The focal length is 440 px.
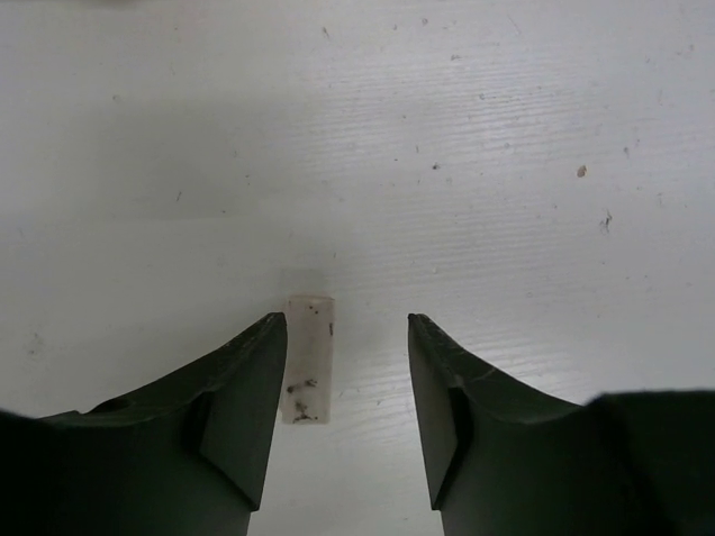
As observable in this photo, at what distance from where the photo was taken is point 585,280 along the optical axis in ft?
0.680

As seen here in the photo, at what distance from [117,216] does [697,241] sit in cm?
26.8

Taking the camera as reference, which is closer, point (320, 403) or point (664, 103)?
point (320, 403)

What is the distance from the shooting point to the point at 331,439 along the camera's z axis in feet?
0.648

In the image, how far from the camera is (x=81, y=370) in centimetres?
18.3

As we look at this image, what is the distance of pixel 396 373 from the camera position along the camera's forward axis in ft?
0.653

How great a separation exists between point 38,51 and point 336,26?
0.119 meters

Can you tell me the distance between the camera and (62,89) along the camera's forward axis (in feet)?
0.577

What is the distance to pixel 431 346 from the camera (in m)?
0.109

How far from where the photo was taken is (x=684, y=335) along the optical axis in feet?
0.706

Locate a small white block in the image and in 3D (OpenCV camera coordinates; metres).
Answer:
[309, 359], at (-0.020, 0.038, 0.183)

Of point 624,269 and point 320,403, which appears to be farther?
point 624,269

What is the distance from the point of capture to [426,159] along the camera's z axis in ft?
0.640

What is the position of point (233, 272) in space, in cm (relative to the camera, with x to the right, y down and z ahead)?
(-5.3, 0.2, 18.8)

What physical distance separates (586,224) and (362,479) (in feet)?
0.520

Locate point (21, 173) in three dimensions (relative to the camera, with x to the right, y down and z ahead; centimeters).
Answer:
(-13.5, -3.8, 17.6)

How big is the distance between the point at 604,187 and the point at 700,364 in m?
0.104

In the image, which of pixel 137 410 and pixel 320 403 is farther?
pixel 320 403
